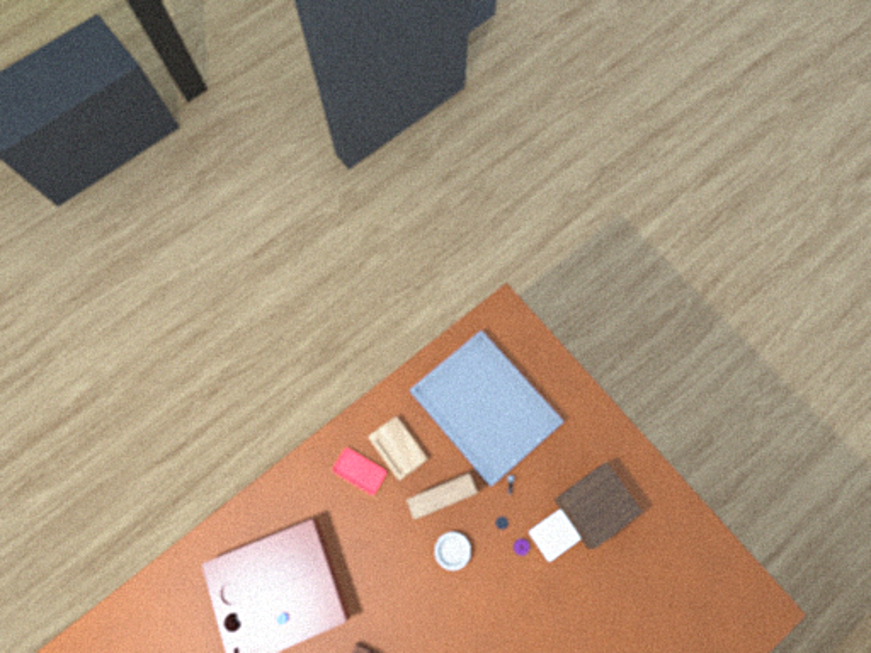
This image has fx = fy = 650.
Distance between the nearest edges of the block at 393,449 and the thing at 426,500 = 4 centimetres
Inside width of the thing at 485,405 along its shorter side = 16 centimetres
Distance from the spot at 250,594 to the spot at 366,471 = 27 centimetres
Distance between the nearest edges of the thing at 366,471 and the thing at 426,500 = 6 centimetres
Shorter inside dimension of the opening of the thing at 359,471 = 4 centimetres
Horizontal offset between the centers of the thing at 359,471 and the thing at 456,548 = 21 centimetres
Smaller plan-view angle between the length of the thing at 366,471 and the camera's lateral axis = 30°
